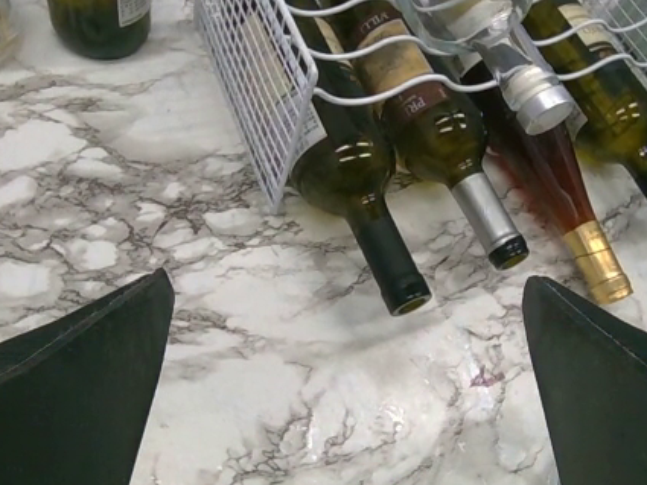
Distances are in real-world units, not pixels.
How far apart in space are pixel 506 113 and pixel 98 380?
0.428m

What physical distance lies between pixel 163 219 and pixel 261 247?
6.9 centimetres

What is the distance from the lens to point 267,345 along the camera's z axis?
39.1 centimetres

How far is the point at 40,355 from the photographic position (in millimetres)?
97

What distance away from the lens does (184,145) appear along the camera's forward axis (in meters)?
0.454

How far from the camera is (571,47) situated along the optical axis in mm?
509

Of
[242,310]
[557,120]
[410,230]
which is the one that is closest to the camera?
[557,120]

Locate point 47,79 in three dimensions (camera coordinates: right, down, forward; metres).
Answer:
(-0.205, -0.122, 0.456)

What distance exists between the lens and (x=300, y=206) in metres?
0.450

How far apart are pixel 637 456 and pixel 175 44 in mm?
491

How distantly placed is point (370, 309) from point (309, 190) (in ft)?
0.307

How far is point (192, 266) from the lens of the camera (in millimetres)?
408

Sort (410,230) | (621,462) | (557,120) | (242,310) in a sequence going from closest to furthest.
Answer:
(621,462) < (557,120) < (242,310) < (410,230)

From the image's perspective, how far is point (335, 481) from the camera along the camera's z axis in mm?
359

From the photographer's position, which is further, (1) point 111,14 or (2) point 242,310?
(1) point 111,14

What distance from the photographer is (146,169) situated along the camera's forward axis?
43.7cm

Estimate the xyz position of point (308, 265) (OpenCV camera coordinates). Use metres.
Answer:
(-0.010, 0.016, 0.427)

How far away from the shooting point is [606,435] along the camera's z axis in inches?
3.76

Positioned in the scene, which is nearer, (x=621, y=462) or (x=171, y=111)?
(x=621, y=462)

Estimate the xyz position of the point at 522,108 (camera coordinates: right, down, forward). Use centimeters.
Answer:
(12.0, -8.0, 34.6)

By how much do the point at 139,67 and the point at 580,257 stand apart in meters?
0.380

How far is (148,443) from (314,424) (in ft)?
0.315

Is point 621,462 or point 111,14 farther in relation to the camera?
point 111,14
